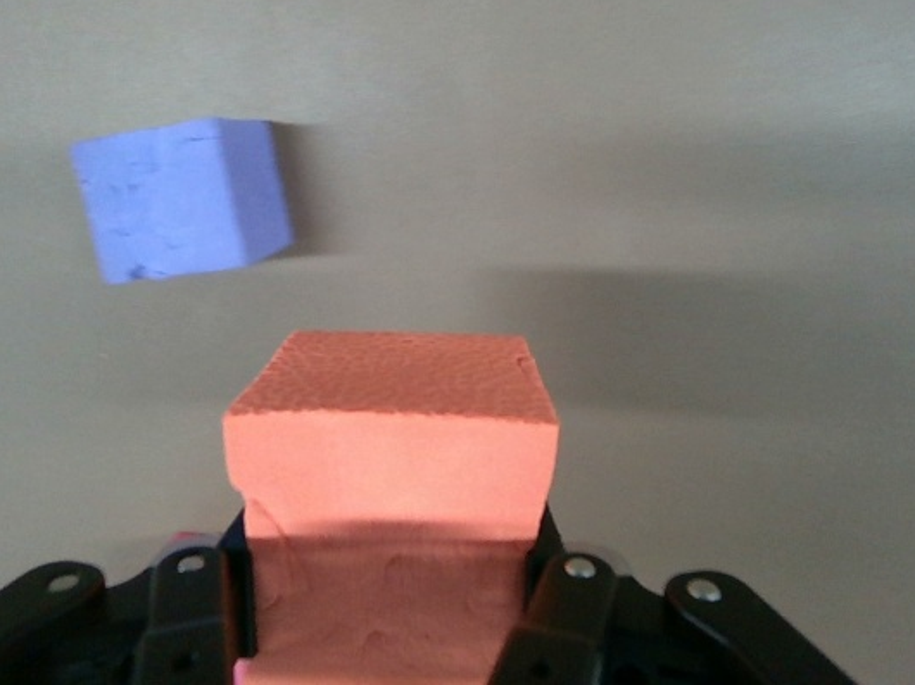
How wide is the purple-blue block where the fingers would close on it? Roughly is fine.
~57 mm
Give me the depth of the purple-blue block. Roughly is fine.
~260 mm
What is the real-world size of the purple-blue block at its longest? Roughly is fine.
~81 mm
